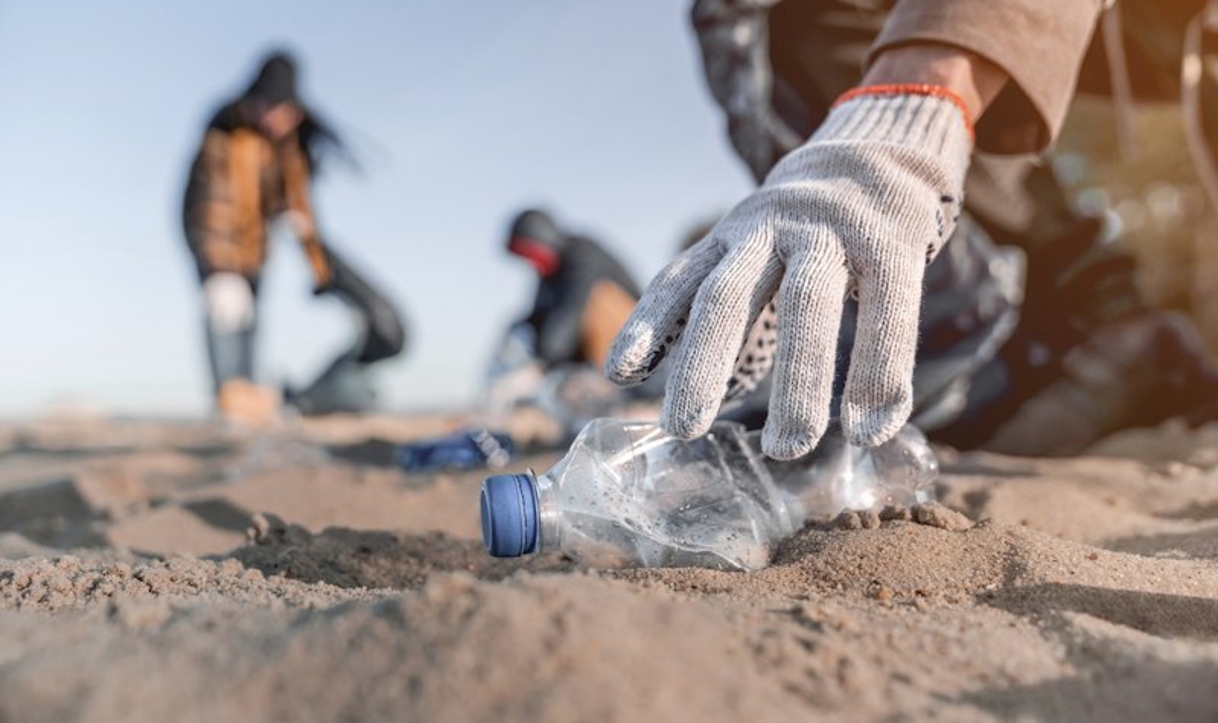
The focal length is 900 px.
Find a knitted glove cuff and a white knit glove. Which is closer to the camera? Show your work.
Knitted glove cuff: at (905, 122), depth ≈ 38.7 cm
White knit glove: at (813, 268), depth ≈ 34.3 cm
Compare the depths: 34.3 < 38.7
Closer to the camera: white knit glove
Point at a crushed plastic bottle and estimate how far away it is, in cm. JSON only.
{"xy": [691, 496], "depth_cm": 40.9}
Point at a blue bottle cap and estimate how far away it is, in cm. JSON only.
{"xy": [509, 515], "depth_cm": 33.8}
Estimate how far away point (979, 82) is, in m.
0.418
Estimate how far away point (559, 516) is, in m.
0.376
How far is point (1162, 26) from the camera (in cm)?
60.1
